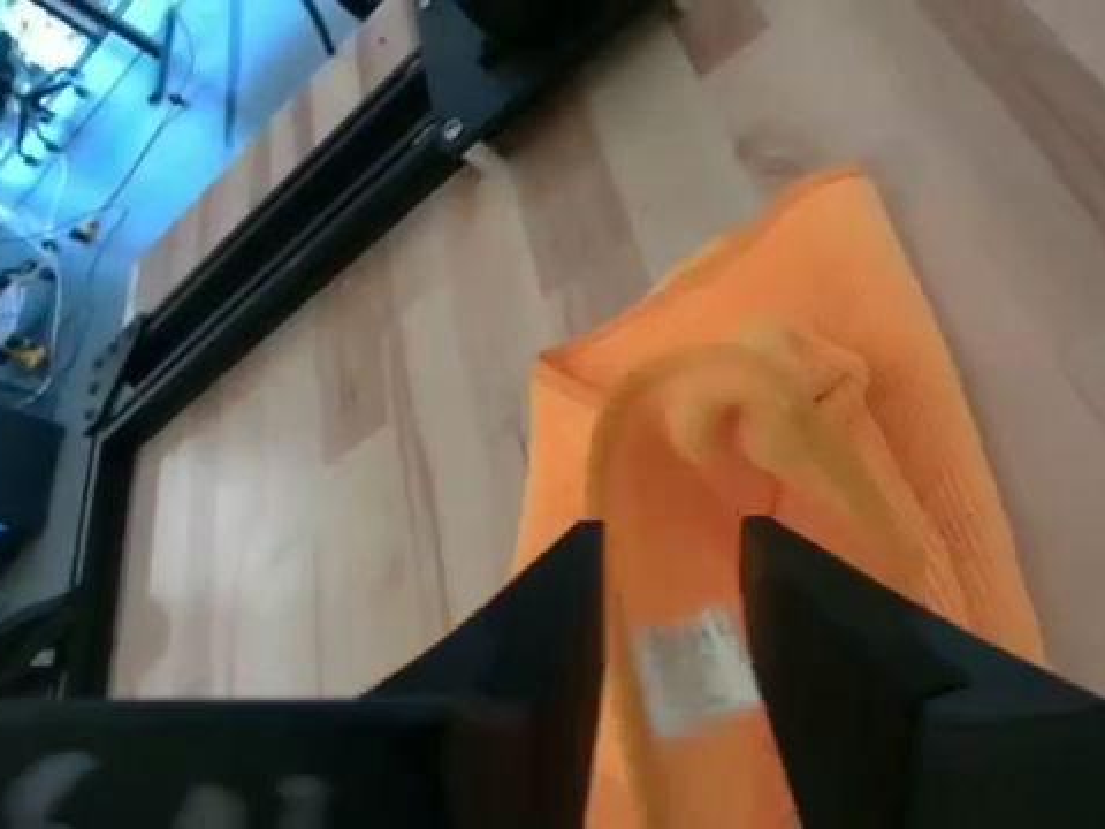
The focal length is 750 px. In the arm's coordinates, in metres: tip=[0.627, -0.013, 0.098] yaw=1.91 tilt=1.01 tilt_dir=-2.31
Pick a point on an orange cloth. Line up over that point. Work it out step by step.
Orange cloth: pixel (763, 401)
Where the gripper would land: (875, 651)
Offset right in the image ≈ -0.003 m
Offset up in the image ≈ 0.050 m
Image right, in the arm's axes = (cos(yaw), sin(yaw)) = (cos(1.91), sin(1.91)) = (-0.333, 0.943)
Image up, in the arm's axes = (-sin(yaw), cos(yaw)) = (-0.943, -0.333)
Move = offset right × image right + offset up × image up = -0.003 × (-0.333, 0.943) + 0.050 × (-0.943, -0.333) = (-0.046, -0.019) m
Goal = tip + move = (0.627, -0.013) + (-0.046, -0.019) = (0.581, -0.032) m
Length of the move = √((-0.046)² + (-0.019)²) = 0.050 m
Lined up before moving (within 0.02 m)? 0.050 ≥ 0.02, so no
